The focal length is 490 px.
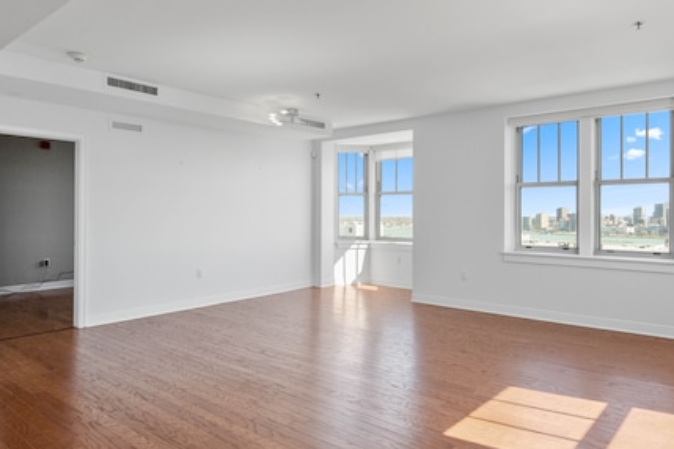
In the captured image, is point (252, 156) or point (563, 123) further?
point (252, 156)

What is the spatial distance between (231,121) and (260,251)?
2.14 metres

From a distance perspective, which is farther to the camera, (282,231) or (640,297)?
(282,231)

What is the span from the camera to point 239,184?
287 inches

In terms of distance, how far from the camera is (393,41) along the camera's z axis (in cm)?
387

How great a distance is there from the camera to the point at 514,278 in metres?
5.99

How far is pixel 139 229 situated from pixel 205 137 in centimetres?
155

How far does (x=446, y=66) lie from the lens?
451 centimetres

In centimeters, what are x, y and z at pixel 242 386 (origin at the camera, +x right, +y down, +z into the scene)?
(-68, 119, 366)

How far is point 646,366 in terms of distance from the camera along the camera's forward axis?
3.95 metres

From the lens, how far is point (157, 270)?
6343 millimetres

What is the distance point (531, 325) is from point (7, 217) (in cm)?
809

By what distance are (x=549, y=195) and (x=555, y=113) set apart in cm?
100

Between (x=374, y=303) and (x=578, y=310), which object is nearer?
(x=578, y=310)

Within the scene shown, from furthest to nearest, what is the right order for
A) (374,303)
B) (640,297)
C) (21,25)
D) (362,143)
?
1. (362,143)
2. (374,303)
3. (640,297)
4. (21,25)

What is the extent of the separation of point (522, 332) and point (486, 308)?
1.07 m

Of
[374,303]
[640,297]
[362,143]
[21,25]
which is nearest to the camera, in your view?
[21,25]

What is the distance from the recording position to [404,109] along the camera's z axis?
6.38 m

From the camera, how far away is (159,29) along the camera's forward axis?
12.3 ft

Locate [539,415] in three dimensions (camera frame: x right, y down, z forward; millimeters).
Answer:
(1296, 1215, 3034)

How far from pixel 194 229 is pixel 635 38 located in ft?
17.9

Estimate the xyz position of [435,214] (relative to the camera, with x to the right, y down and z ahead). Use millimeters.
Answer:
(1409, -145, 6781)

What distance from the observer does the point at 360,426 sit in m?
2.94
